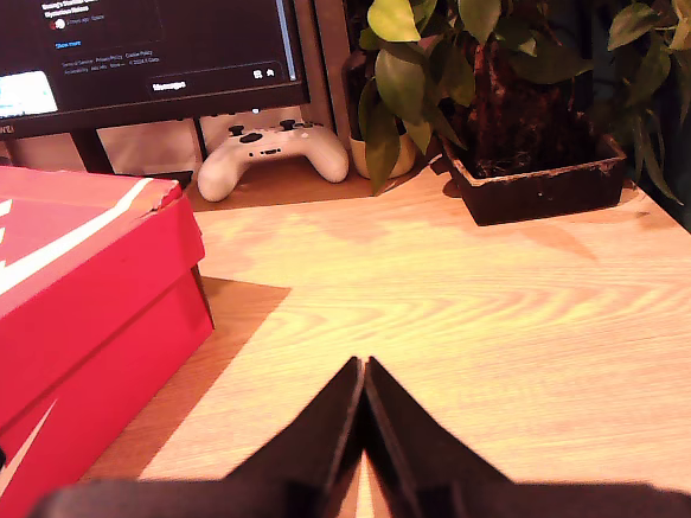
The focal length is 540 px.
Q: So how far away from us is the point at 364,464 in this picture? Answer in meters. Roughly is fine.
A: 0.12
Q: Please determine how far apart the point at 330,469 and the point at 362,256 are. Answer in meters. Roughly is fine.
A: 0.36
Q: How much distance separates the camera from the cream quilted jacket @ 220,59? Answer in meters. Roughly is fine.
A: Not in this picture.
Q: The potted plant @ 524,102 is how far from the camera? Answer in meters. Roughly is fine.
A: 0.46
